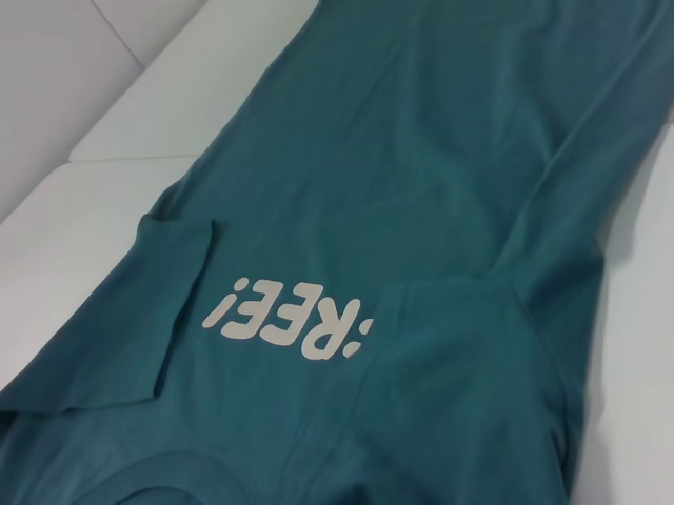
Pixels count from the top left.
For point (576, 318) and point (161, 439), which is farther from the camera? The farther one is point (161, 439).
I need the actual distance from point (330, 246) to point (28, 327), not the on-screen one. ~347 mm
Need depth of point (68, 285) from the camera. Its depth is about 660 mm.
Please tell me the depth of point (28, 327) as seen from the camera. Maybe 641 mm.
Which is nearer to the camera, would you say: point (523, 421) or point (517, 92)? Point (523, 421), it seems.
